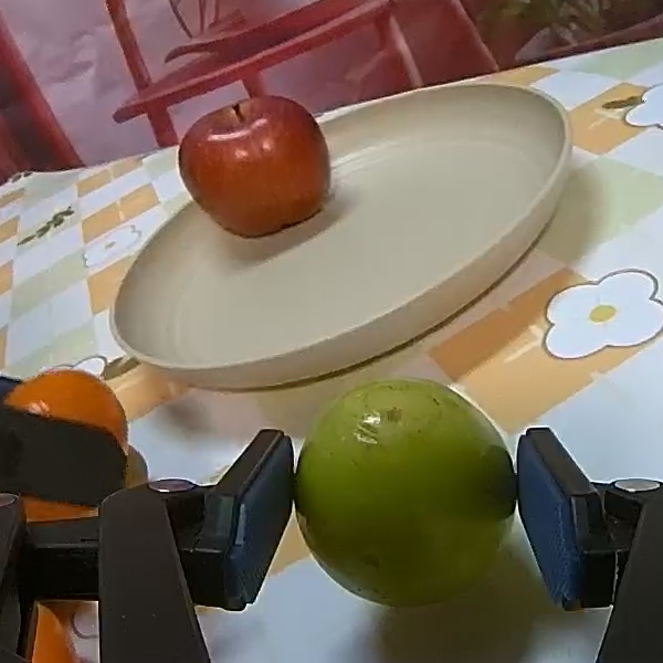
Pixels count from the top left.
At what distance from the camera does the small orange near (71, 392) appear? Tell me briefly.

I'd say 20.5 centimetres.

What width must the gripper clear to close on the red apple near (255, 164)? Tell me briefly.

Close to 6.5 centimetres.

Work out how far the beige plate is from the camera's viewpoint. Tell me briefly.

Around 34.9 centimetres.

Guess how far the green fruit is from the lens. Tell me briefly.

That's 13.2 centimetres.

